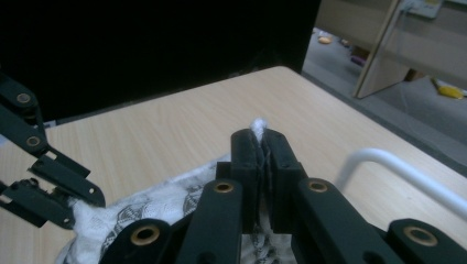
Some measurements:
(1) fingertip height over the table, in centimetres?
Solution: The tips are 20.4 cm up.
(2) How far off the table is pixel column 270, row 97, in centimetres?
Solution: Its height is 0.0 cm.
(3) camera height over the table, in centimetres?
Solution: It's 28.4 cm up.
